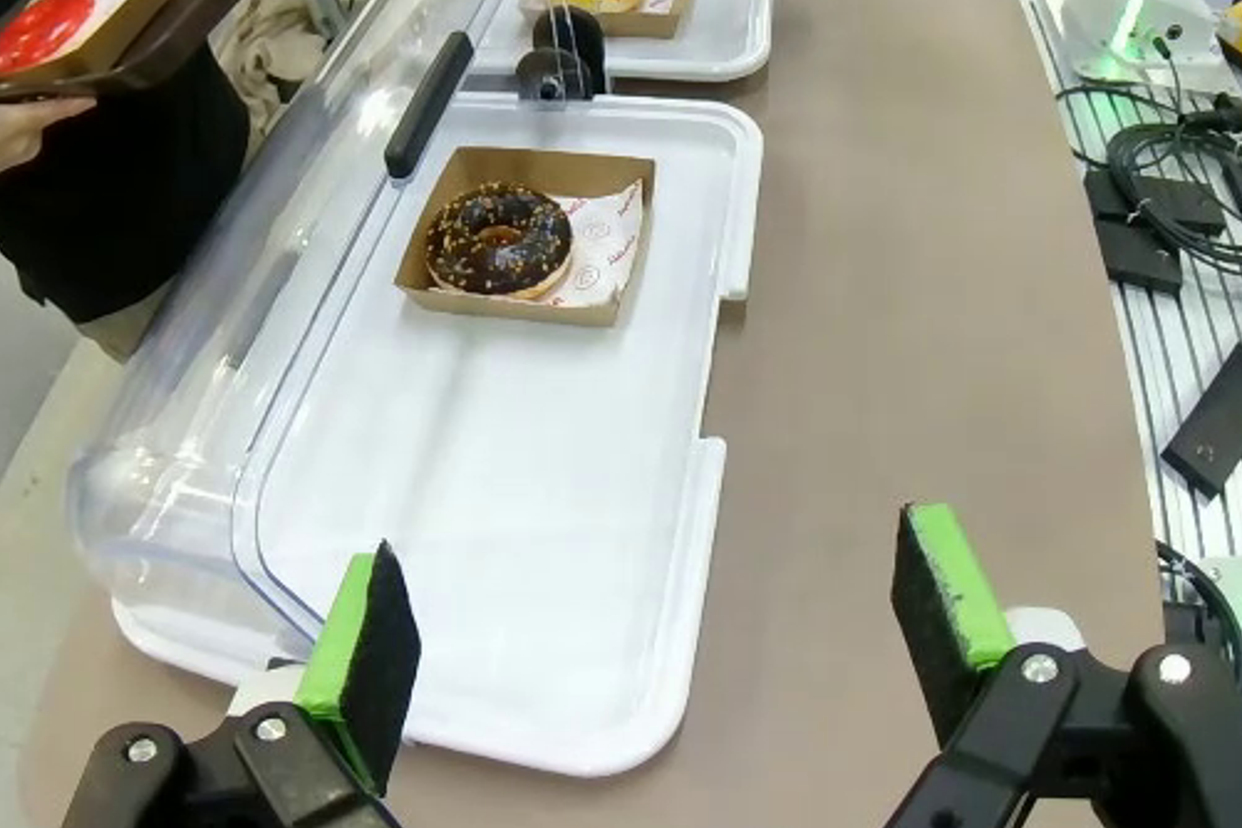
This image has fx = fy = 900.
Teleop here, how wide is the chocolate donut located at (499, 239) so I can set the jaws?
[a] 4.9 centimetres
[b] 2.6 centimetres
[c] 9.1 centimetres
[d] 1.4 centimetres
c

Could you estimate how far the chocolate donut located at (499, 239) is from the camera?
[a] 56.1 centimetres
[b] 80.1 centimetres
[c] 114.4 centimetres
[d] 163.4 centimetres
a

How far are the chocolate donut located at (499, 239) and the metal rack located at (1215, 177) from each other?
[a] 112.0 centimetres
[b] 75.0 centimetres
b

